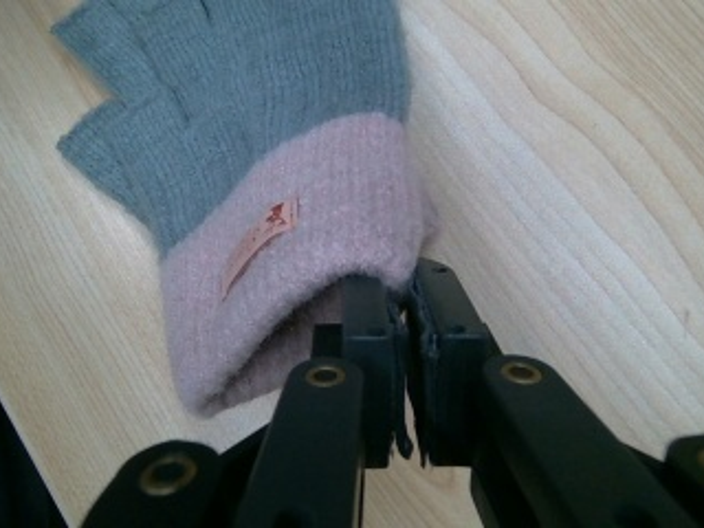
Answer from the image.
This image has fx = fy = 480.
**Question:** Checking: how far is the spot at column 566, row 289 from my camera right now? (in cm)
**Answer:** 17.2 cm.

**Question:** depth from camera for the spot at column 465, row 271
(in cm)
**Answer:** 17.3 cm.

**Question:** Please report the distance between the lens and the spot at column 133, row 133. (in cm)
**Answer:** 17.6 cm.

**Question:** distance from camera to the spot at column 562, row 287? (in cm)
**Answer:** 17.2 cm.

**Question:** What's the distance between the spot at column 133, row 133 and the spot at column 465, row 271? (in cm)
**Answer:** 13.3 cm.

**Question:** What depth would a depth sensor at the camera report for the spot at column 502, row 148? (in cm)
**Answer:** 17.9 cm.

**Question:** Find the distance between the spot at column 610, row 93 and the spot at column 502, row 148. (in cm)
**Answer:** 4.7 cm.

